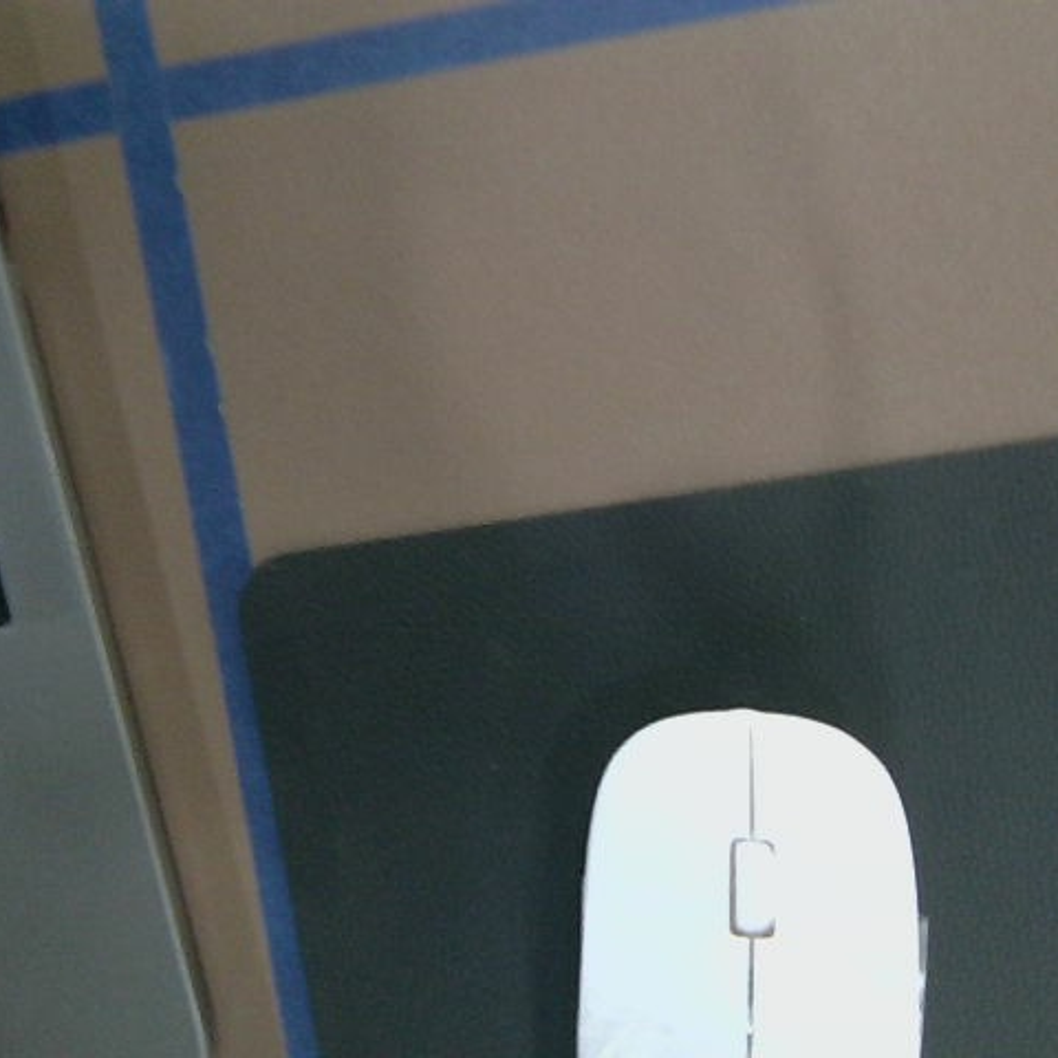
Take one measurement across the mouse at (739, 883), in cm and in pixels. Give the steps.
True size ~ 5.6 cm
Endpoints: (583, 883), (915, 883)
Size in pixels = 915 - 583 = 332 px
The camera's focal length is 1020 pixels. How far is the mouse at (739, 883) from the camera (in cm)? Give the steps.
Depth = focal length * true size / size in pixels = 1020 * 5.6 / 332 = 17.2 cm
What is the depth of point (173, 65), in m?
0.19
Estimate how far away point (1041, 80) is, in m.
0.18
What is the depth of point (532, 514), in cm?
19.5
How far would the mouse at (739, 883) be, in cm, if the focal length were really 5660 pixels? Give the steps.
Depth = focal length * true size / size in pixels = 5660 * 5.6 / 332 = 95.5 cm
